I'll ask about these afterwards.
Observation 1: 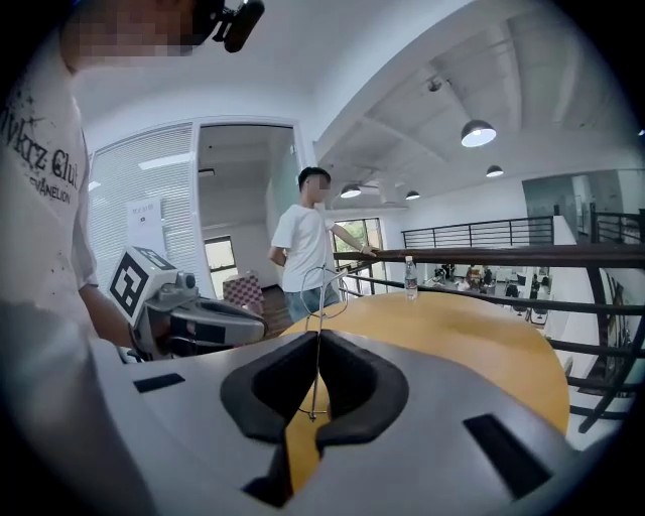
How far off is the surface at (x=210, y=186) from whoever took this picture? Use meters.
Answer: about 3.16 m
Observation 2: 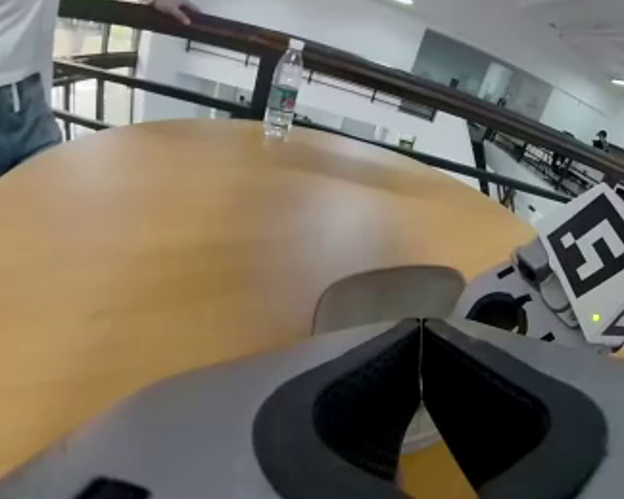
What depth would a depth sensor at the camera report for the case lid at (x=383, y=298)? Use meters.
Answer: about 0.27 m
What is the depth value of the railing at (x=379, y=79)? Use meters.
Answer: about 0.68 m
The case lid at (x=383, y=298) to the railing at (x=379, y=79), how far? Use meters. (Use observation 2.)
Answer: about 0.66 m
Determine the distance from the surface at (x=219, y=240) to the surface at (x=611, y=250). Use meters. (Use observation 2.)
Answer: about 0.38 m
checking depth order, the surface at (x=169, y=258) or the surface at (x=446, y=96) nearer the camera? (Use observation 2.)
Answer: the surface at (x=169, y=258)
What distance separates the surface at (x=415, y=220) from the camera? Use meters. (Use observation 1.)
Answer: about 5.69 m
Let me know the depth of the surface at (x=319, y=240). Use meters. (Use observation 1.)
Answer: about 1.09 m
